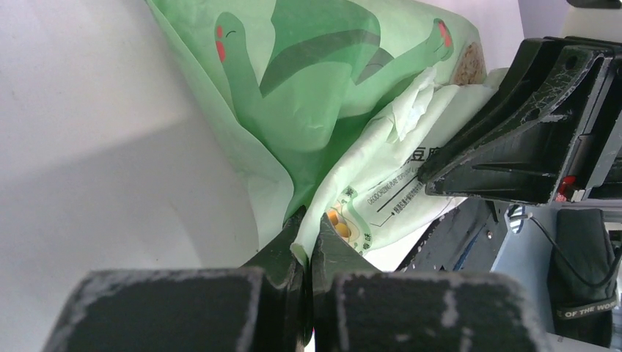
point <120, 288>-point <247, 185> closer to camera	point <120, 288>
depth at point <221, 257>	156 millimeters
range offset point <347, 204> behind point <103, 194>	41 millimeters
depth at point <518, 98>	217 millimeters
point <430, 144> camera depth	215 millimeters
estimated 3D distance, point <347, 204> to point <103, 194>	109 millimeters
